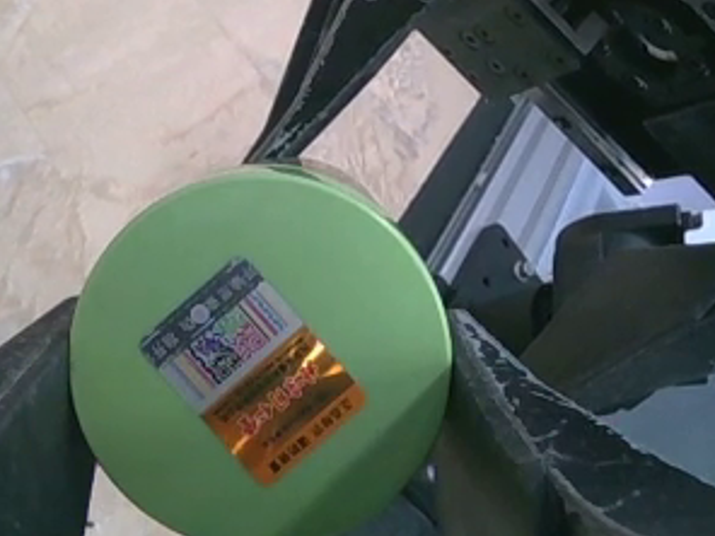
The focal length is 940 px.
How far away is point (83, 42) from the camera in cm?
42.3

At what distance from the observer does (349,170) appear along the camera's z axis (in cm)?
53.9

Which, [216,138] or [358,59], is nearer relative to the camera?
[358,59]

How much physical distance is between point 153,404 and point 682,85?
0.500ft

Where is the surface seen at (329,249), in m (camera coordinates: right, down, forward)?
(-0.004, -0.003, 0.123)

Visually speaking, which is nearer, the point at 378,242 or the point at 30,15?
the point at 378,242

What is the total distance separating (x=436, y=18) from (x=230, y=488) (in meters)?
0.16

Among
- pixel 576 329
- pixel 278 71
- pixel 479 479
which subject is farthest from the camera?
pixel 278 71

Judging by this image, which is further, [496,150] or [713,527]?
[496,150]

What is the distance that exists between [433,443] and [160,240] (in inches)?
1.75

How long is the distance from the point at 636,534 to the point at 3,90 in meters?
0.37

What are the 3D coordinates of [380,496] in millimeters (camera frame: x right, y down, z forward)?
(3, 30, 127)

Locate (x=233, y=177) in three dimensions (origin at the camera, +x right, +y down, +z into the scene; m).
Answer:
(-0.016, -0.012, 0.123)

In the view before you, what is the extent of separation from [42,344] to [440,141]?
1.680 feet

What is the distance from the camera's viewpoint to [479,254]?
591 millimetres

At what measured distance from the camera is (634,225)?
18.17 inches

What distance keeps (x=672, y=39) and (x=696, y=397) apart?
587mm

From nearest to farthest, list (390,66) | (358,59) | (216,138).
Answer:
(358,59)
(216,138)
(390,66)

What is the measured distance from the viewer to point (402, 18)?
201 mm

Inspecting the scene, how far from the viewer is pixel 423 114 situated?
2.002 feet

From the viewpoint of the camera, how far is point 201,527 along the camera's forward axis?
12.7cm

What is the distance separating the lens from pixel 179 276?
12.2 centimetres

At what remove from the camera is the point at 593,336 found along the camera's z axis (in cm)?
25.1
